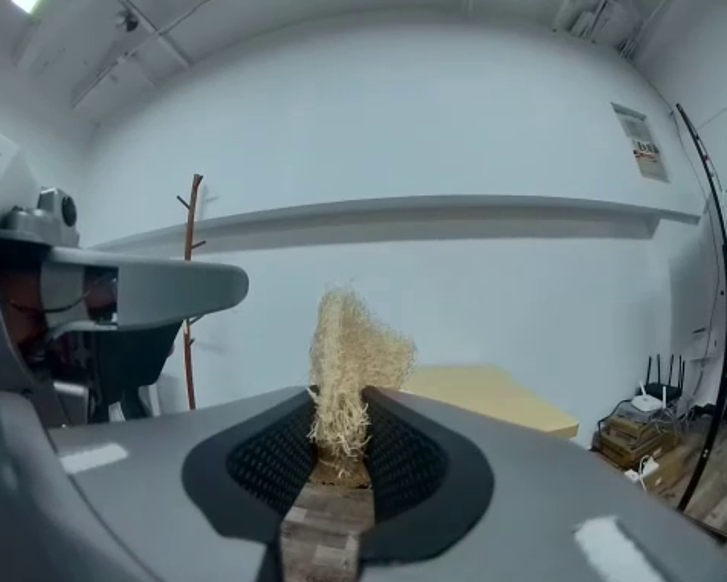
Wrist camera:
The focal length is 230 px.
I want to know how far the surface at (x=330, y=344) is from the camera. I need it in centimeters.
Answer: It's roughly 10.7 centimeters from the lens.
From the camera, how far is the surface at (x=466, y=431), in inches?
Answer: Depth: 2.6 inches.
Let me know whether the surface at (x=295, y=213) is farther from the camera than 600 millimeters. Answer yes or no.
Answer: yes
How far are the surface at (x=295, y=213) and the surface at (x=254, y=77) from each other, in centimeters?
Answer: My estimate is 99.0 centimeters.
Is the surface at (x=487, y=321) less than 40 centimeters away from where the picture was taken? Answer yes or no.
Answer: no
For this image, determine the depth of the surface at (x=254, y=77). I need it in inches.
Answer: The camera is 38.6 inches from the surface at (x=254, y=77).
